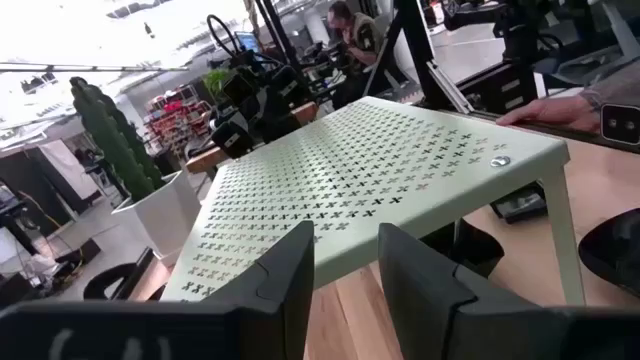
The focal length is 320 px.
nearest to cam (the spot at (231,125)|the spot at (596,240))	The spot at (596,240)
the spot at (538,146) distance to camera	171 mm
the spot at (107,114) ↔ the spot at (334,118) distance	433 mm
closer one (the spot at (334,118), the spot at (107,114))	The spot at (334,118)
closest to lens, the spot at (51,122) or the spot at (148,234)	The spot at (148,234)
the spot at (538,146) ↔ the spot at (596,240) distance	148 mm
